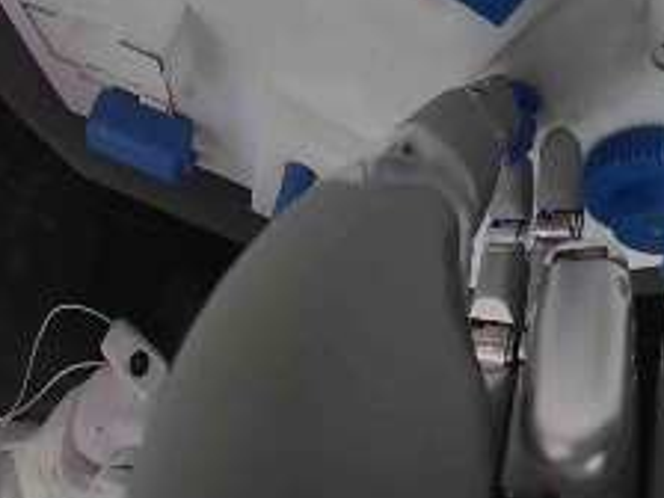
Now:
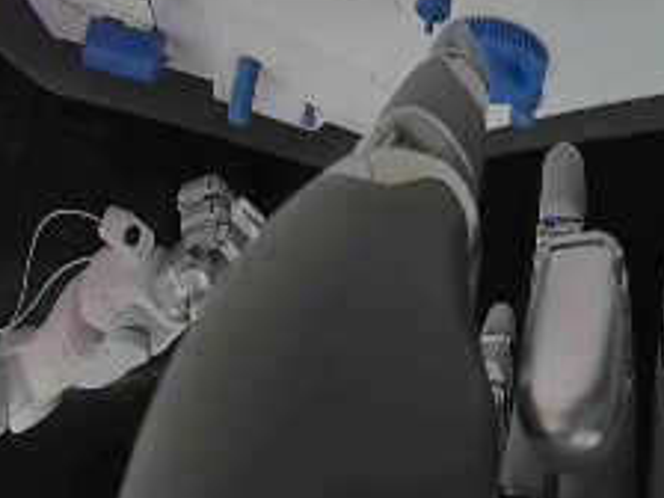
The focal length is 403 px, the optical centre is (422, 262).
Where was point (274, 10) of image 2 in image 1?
[346, 94]
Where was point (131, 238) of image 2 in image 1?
[138, 366]
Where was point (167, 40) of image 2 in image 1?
[196, 130]
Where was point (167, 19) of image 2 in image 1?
[193, 100]
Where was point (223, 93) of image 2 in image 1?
[264, 206]
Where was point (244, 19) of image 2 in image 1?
[297, 110]
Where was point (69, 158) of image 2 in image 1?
[103, 246]
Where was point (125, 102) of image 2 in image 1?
[158, 200]
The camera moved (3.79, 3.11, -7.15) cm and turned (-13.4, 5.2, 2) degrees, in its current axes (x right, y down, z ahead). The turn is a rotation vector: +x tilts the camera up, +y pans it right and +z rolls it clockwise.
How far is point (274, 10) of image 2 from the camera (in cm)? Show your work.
In image 1: (346, 94)
Lens distortion: too large to triangulate
Depth by eye ≈ 18.9 cm
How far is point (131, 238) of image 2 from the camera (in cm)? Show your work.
In image 1: (138, 366)
Lens distortion: too large to triangulate
Depth by eye ≈ 33.9 cm
